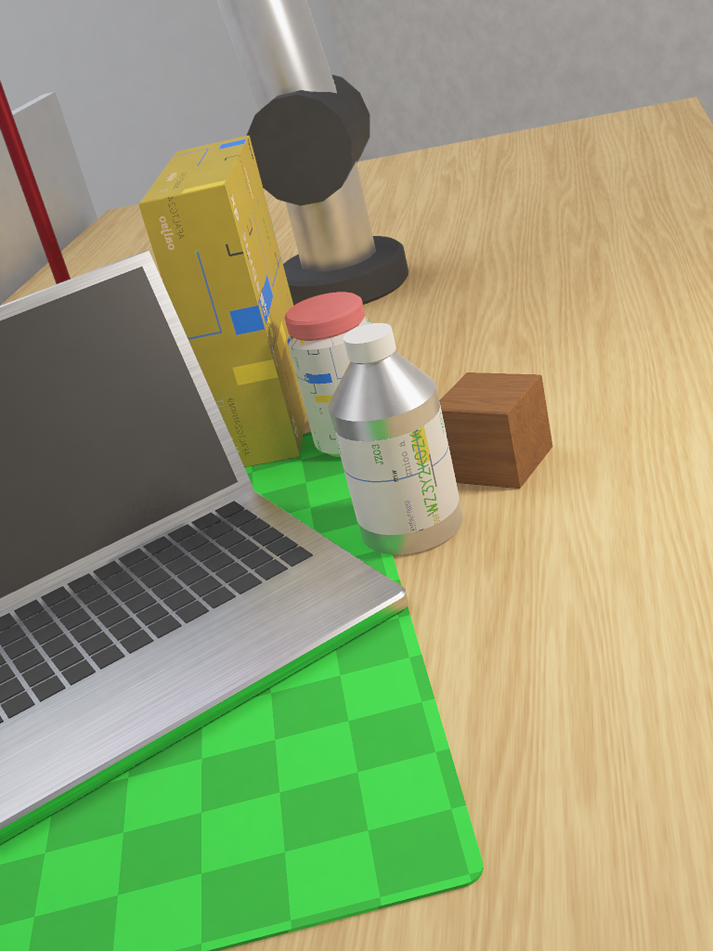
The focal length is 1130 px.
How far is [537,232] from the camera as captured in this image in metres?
1.233

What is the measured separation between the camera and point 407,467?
68.7 centimetres

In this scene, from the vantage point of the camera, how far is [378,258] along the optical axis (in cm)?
116.0

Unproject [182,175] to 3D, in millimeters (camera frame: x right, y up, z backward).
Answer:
(-128, 221, -829)

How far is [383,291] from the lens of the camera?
1154mm

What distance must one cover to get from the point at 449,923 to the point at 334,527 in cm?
34.1

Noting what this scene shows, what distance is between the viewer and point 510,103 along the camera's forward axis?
4.430 metres

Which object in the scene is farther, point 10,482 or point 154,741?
point 10,482

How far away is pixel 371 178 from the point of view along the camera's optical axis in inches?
63.59

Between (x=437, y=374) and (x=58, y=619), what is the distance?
1.297ft

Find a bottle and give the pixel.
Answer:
(394, 447)

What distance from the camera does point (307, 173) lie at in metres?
1.095

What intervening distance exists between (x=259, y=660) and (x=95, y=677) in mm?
100

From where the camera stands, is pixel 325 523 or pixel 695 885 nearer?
pixel 695 885

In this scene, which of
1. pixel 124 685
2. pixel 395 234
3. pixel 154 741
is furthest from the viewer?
pixel 395 234

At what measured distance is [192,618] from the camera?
68.2 centimetres

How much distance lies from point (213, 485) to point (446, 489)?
18.4cm

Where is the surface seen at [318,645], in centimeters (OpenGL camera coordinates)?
(-2.1, -9.6, -63.4)

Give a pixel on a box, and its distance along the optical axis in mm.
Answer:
(229, 292), 809 mm
